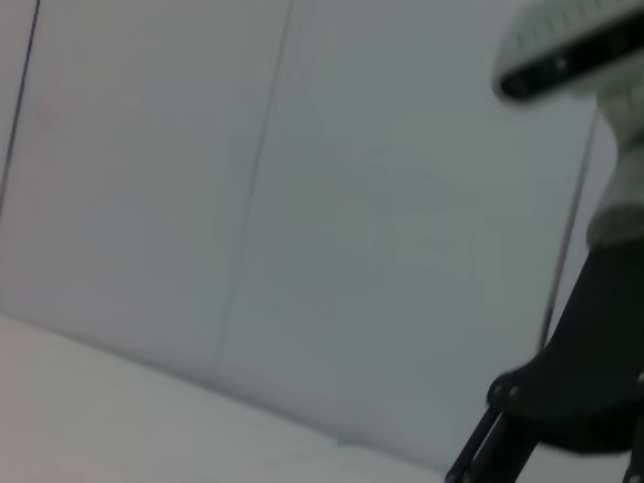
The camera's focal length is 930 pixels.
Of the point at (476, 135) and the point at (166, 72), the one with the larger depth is the point at (166, 72).
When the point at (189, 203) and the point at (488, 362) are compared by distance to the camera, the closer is the point at (488, 362).
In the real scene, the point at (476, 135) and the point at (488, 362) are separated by 22.5 cm, point to point.
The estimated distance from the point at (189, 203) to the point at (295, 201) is 13.9 cm.
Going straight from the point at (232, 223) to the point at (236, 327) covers 11.8 cm.
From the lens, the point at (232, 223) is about 105.4 cm away.
